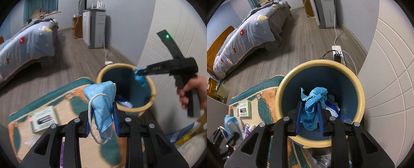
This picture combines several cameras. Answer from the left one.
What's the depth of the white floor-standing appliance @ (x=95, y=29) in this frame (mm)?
872
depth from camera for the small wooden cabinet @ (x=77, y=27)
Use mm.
1201
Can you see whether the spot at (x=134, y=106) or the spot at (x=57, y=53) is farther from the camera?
spot at (x=57, y=53)
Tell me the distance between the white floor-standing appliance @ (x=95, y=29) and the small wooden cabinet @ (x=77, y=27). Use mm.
654
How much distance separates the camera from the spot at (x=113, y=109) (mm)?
104
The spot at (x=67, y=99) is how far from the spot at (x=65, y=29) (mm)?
3248
